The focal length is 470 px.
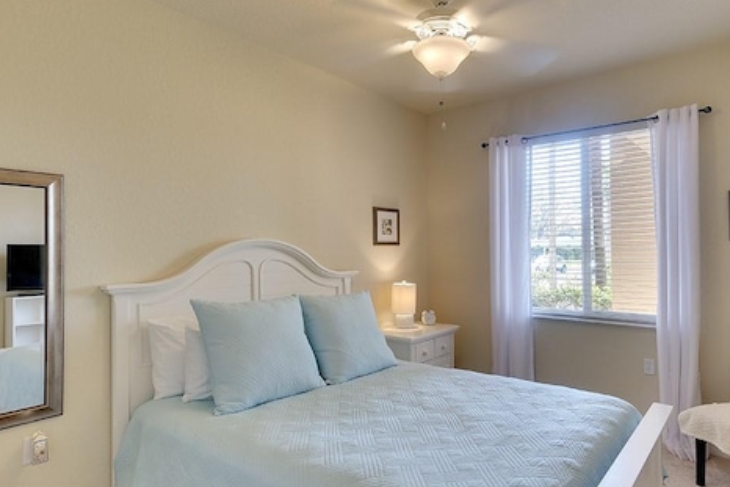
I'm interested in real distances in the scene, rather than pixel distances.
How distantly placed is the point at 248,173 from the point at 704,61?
2.98 m

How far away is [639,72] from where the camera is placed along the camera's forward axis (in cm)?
308

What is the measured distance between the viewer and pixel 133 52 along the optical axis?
252 cm

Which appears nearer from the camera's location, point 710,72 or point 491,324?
point 710,72

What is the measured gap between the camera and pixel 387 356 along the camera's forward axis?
110 inches

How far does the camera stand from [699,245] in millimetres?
2766

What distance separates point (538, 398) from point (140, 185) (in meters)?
2.22

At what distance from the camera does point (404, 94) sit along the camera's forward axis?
12.6 feet

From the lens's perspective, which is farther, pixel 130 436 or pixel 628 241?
pixel 628 241

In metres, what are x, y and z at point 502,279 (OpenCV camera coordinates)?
(1.11, 0.29, 3.65)

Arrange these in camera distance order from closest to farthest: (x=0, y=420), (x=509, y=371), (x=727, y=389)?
1. (x=0, y=420)
2. (x=727, y=389)
3. (x=509, y=371)

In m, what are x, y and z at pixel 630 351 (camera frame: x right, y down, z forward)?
(1.87, 0.76, 3.11)

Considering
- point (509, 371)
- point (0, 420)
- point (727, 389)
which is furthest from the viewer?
point (509, 371)

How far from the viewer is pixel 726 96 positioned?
2725 mm

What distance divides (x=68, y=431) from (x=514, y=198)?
309 cm

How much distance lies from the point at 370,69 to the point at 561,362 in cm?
259

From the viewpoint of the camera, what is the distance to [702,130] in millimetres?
2823

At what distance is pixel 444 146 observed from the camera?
4191 millimetres

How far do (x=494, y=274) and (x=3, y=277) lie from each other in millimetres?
2973

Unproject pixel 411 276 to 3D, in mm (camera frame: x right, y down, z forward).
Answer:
(423, 291, 4128)

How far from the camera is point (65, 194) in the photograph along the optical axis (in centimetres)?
228

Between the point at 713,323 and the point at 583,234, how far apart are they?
39.9 inches

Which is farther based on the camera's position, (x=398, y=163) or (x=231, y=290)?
(x=398, y=163)
